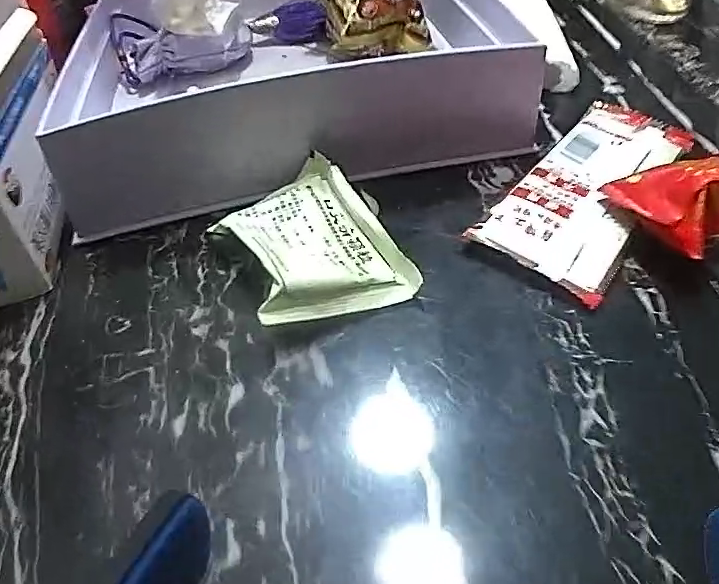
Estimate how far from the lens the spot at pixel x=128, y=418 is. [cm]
Its depth is about 19.7 cm.
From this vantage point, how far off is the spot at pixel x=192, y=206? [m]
The spot at pixel x=192, y=206 sits about 0.262 m away.
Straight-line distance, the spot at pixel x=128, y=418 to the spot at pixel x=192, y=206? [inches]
I'd say 4.1 in.
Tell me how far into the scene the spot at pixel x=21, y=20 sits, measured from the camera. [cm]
Depth: 24.2 cm.
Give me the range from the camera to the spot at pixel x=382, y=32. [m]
Around 0.318 m.
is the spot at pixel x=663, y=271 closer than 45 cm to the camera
Yes
